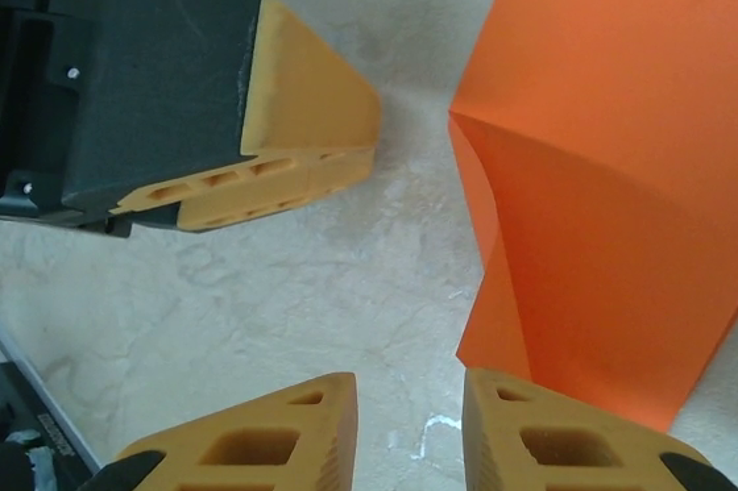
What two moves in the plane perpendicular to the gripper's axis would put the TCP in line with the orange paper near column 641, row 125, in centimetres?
Move 6.0 cm right and 3.0 cm up.
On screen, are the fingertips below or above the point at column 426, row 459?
In the 2D image, the fingertips are above the point at column 426, row 459.
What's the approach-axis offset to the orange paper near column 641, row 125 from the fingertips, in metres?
Roughly 0.064 m.
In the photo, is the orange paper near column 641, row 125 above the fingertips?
Yes.
